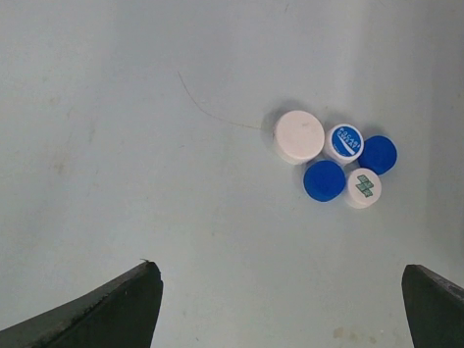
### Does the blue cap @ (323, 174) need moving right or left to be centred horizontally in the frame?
left

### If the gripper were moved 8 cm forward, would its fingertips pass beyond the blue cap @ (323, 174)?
no

